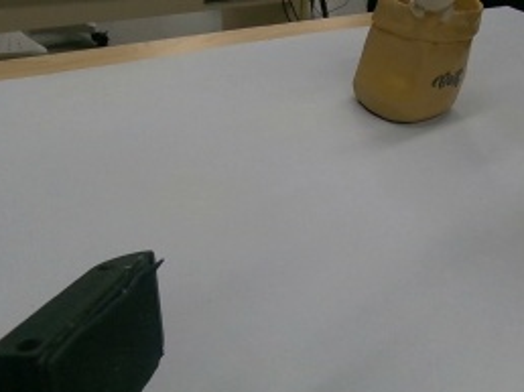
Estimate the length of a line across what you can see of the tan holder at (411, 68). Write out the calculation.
Real size ~ 7.3 cm
Edges: (365, 40), (463, 69)
Size in pixels = sqrt((463 - 365)**2 + (69 - 40)**2) = 102 px
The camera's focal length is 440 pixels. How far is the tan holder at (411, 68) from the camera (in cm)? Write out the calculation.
Depth = focal length * real size / size in pixels = 440 * 7.3 / 102 = 31.5 cm
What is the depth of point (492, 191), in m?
0.274
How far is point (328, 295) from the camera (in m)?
0.201
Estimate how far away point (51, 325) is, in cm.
6.2
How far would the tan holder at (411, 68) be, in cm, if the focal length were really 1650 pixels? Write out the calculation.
Depth = focal length * real size / size in pixels = 1650 * 7.3 / 102 = 118.1 cm
